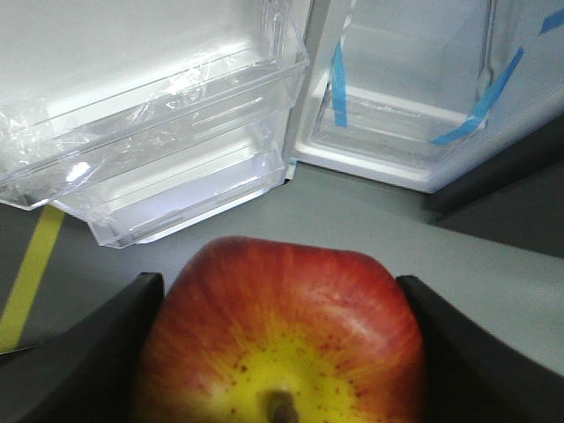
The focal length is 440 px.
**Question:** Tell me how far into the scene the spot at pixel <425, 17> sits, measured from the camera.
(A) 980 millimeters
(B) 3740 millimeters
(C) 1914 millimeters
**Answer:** A

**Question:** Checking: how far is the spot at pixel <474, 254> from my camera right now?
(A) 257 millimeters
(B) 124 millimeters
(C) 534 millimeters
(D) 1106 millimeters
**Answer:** D

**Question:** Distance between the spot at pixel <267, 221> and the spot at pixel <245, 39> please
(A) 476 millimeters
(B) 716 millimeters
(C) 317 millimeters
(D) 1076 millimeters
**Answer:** B

